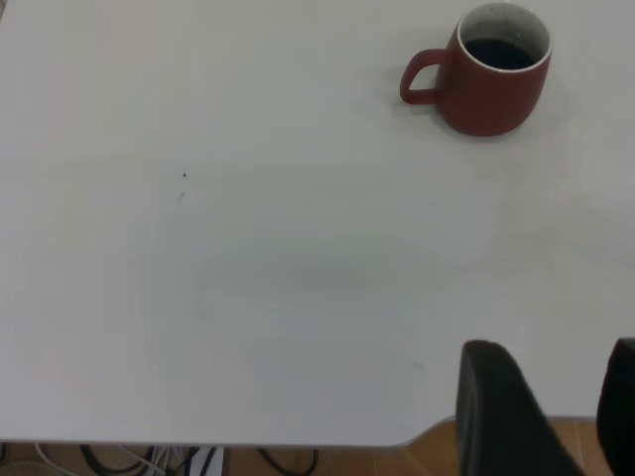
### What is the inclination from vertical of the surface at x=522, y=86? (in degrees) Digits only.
5

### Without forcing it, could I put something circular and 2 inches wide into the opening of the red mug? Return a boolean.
True

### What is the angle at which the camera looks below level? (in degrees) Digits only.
63

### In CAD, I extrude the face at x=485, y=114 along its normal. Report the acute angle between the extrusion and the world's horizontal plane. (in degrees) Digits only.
2

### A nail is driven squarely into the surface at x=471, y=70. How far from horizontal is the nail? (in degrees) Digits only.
6

